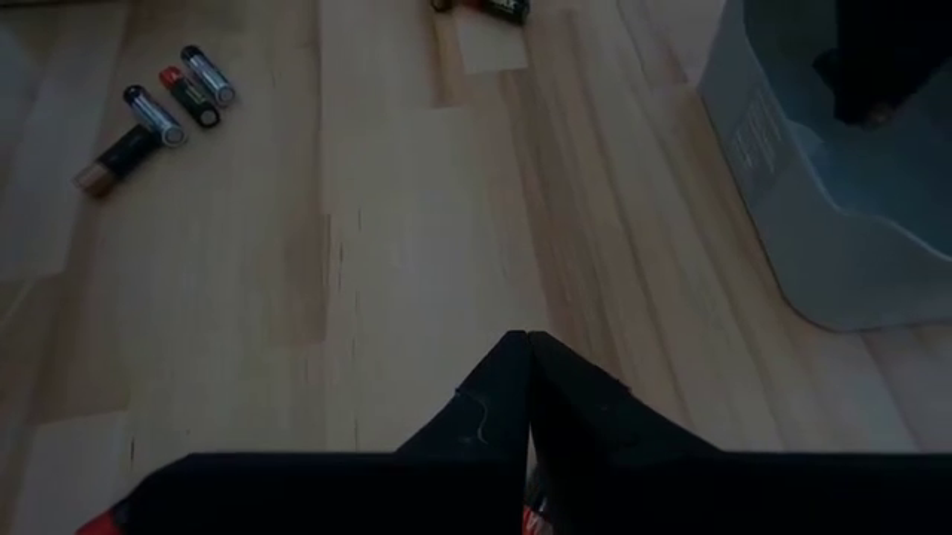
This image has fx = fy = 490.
- the black-and-copper battery at column 180, row 86 alignment move from the gripper's centerline (centimetres): left: 19.3; up: 5.9
